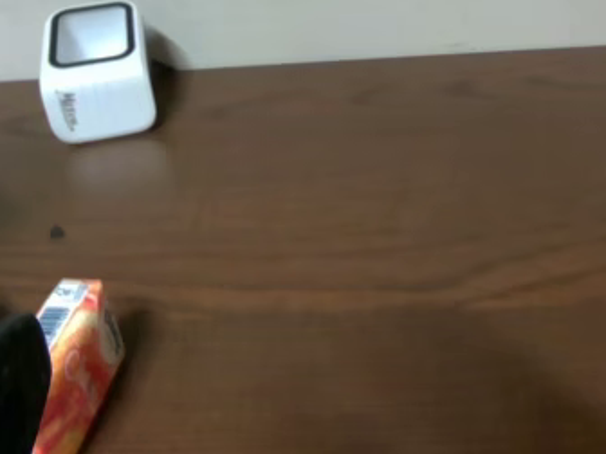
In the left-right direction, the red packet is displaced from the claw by 11.1 cm left.
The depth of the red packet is 25.4 cm.
